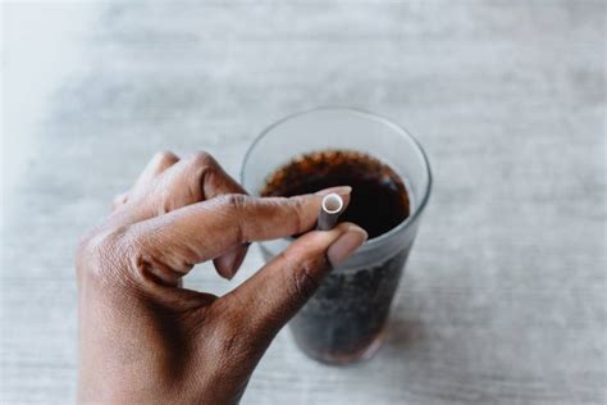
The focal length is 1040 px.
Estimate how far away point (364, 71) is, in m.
0.677
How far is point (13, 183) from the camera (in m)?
0.645
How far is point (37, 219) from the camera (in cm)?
62.6
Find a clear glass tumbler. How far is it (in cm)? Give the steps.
Position in the image: (377, 259)
Edge pixels: (338, 108), (356, 359)
Size in pixels = sqrt((356 - 338)**2 + (359 - 108)**2) = 252 px
Actual size ~ 12.5 cm
Distance from the camera = focal length * actual size / size in pixels = 1040 * 12.5 / 252 = 51.6 cm
